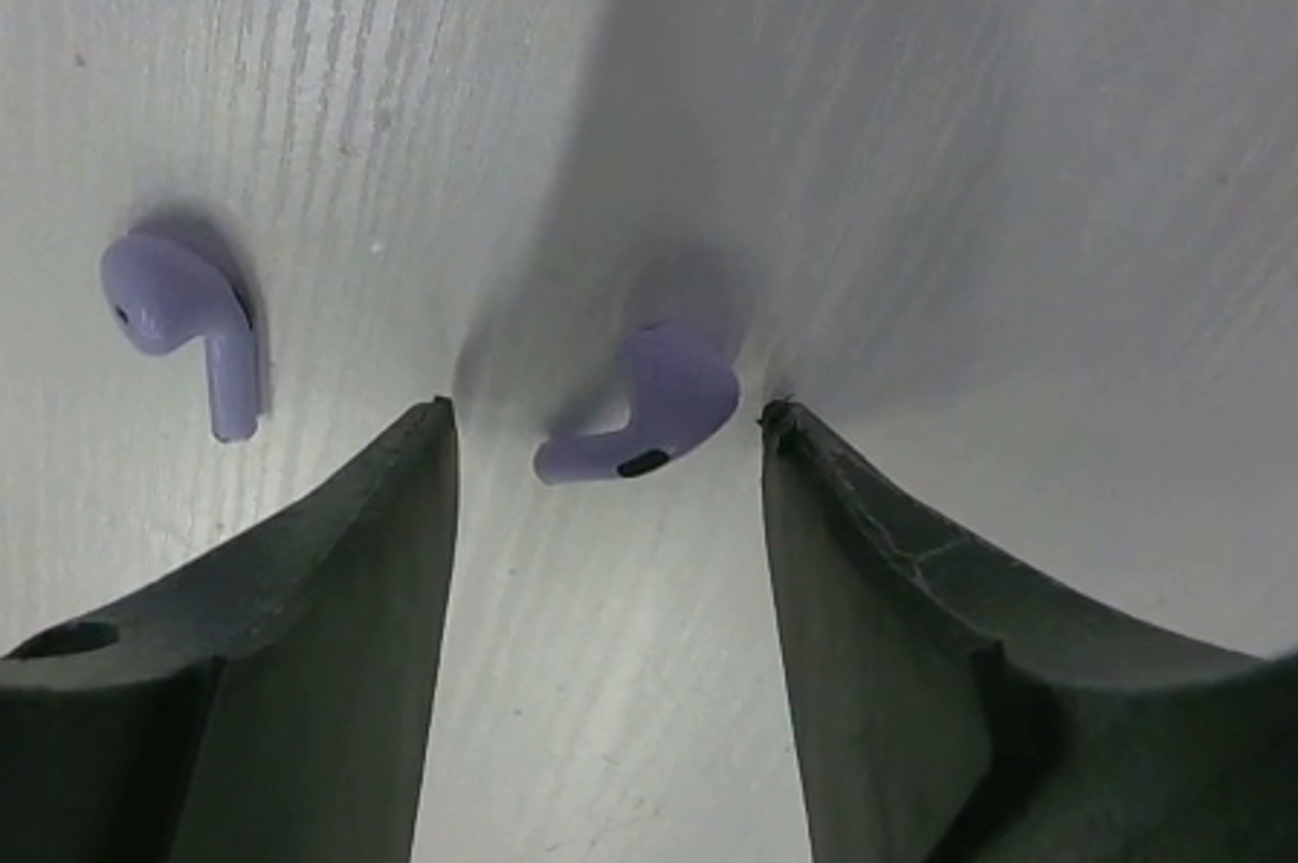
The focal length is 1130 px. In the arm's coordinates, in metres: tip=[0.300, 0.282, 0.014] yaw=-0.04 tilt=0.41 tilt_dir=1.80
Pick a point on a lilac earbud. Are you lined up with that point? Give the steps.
Lilac earbud: pixel (169, 293)
Where the gripper would land: (609, 423)
Gap right in the image ≈ -0.054 m
Gap up in the image ≈ 0.020 m
Image right, in the arm's axes = (cos(yaw), sin(yaw)) = (cos(-0.04), sin(-0.04)) = (0.999, -0.040)
Image up, in the arm's axes = (-sin(yaw), cos(yaw)) = (0.040, 0.999)
Move = gap right × image right + gap up × image up = -0.054 × (0.999, -0.040) + 0.020 × (0.040, 0.999) = (-0.053, 0.022) m
Goal = tip + move = (0.300, 0.282) + (-0.053, 0.022) = (0.247, 0.304) m
Length of the move = √((-0.053)² + 0.022²) = 0.057 m
Lined up (within 0.02 m)? 0.057 ≥ 0.02, so no
